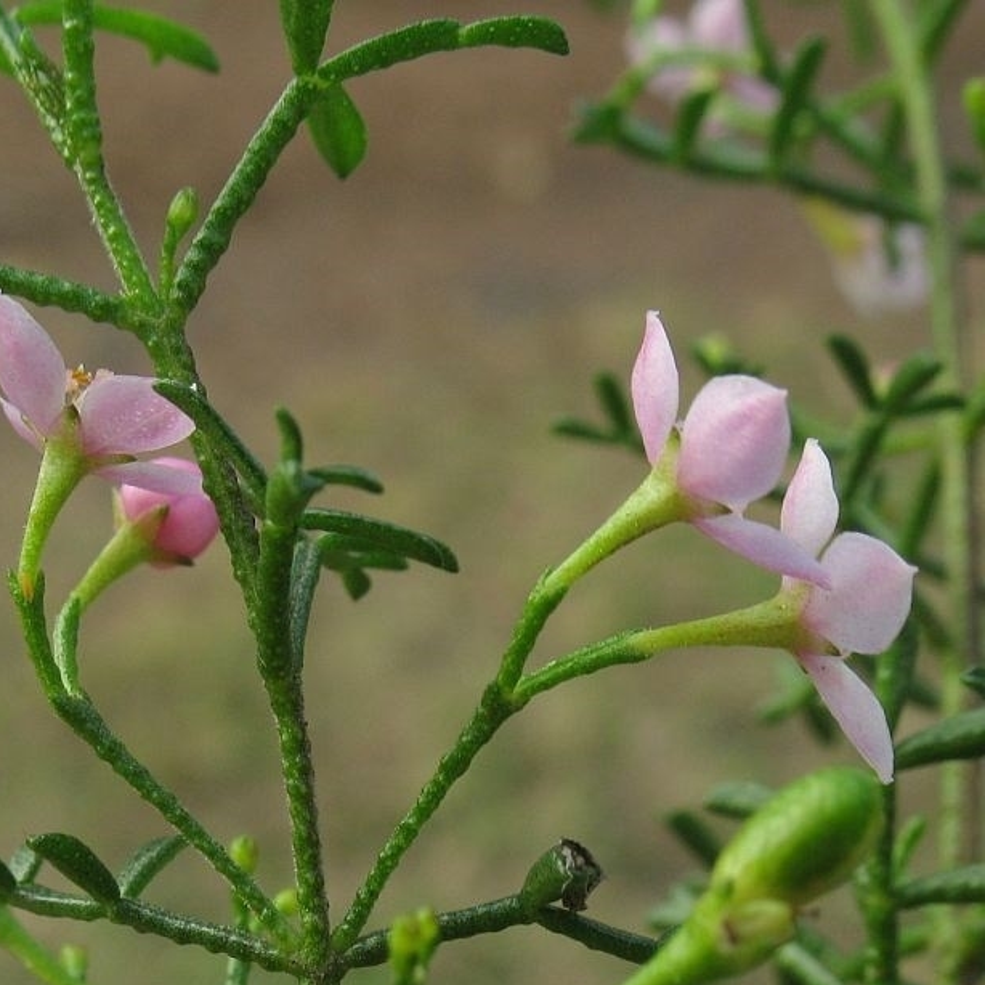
- the pink flower at <844, 605> overall length: 0.011m
- distance from the green seed pod at <801, 839> to the pink flower at <844, 605>: 0.011m
- camera-to-pink flower at <844, 605> distance: 0.079m
